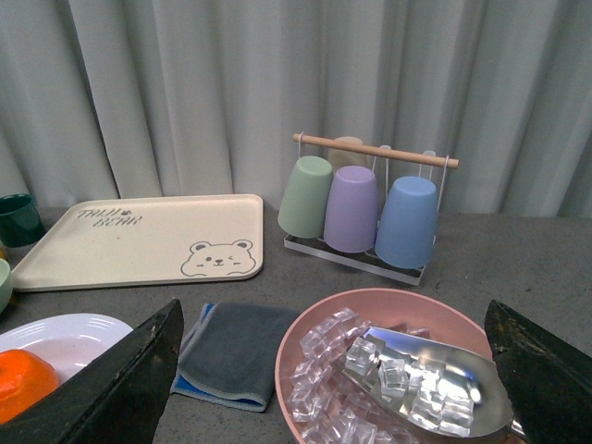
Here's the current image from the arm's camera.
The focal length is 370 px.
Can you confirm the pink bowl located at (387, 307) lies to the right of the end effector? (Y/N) Y
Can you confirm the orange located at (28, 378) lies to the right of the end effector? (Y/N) N
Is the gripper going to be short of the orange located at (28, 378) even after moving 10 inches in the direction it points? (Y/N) N
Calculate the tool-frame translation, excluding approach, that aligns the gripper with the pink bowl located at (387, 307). It's 9 centimeters right and 20 centimeters down in the gripper's frame.
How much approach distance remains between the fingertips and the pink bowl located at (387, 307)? I'd say 22 centimeters.
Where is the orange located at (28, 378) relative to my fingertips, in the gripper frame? The fingertips will meet the orange located at (28, 378) after a gripper-frame move of 27 centimeters left, 23 centimeters down and 15 centimeters forward.
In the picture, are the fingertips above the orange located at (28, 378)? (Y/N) Y.
